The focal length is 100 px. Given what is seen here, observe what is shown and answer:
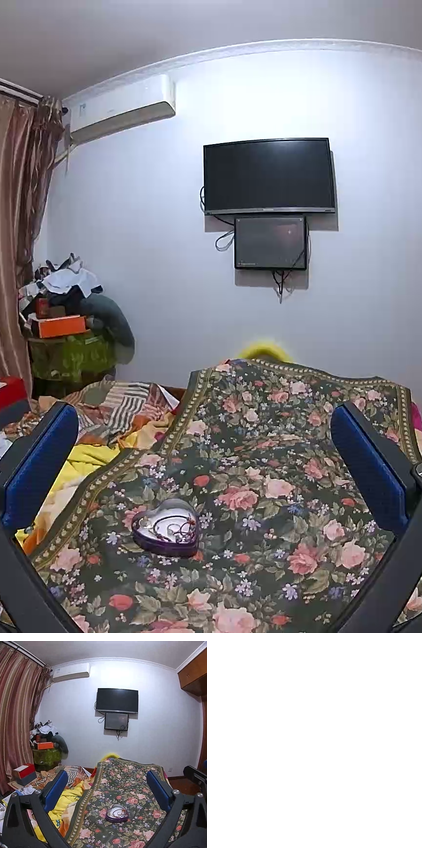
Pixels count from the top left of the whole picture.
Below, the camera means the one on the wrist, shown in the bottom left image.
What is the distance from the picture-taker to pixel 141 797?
0.447 metres

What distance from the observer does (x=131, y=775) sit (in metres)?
0.814

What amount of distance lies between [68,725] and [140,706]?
1.317 m

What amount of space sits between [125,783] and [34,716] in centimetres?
203.9

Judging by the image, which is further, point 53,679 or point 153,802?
point 53,679

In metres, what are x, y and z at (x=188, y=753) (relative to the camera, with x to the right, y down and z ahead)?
(1.797, 0.188, 1.491)

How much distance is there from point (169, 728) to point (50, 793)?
193.5 centimetres

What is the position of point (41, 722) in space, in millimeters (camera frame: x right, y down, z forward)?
(-1140, -390, 1488)

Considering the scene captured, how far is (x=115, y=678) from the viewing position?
1.500 m

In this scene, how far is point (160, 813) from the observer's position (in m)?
0.320

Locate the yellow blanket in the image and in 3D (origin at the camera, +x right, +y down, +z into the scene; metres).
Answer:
(68, 797), at (-0.209, 0.314, 0.498)

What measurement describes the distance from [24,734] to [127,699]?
73.27 inches

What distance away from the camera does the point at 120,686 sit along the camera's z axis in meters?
1.513

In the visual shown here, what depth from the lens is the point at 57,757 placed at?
5.242ft

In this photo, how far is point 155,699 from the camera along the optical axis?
1.460 m

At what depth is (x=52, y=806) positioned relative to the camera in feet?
0.245

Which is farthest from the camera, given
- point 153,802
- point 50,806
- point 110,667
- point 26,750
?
point 110,667

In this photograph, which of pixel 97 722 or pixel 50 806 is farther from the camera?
pixel 97 722
